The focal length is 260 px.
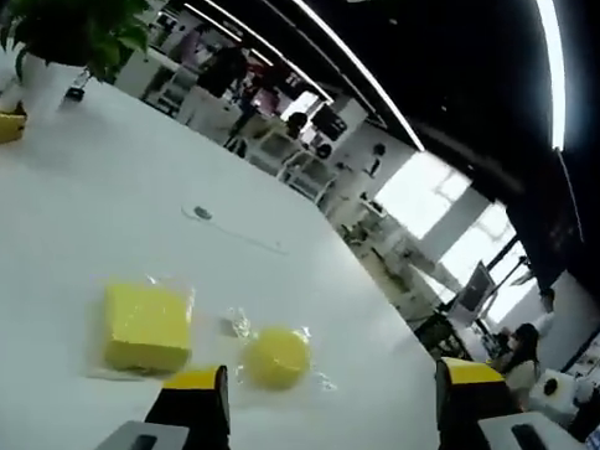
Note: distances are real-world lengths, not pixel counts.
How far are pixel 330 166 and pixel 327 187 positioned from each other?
0.547 m

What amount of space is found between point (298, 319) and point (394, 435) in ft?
0.889

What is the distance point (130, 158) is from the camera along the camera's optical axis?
46.6cm

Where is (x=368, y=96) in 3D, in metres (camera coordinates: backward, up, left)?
(-5.464, 3.045, -1.514)

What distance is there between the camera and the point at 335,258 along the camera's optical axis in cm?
86.6

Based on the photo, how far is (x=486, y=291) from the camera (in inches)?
35.59

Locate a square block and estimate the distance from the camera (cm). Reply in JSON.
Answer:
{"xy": [146, 325], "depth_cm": 19.8}

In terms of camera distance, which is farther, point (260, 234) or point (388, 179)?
point (388, 179)

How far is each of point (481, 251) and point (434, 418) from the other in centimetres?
466.4

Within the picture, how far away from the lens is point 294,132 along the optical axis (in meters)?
2.604

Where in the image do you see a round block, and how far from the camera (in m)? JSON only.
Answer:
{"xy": [277, 357], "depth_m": 0.280}

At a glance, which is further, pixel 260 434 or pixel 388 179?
pixel 388 179

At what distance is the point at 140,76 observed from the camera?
6.904ft

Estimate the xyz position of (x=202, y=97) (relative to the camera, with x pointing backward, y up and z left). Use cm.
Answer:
(-240.0, 134.2, 105.2)

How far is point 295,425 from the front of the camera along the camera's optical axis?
24.3 centimetres

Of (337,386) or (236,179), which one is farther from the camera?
(236,179)

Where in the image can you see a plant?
(73, 9)

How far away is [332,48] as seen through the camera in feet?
14.630

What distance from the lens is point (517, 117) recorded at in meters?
2.098

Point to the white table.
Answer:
(42,232)

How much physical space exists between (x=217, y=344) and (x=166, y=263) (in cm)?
13.5
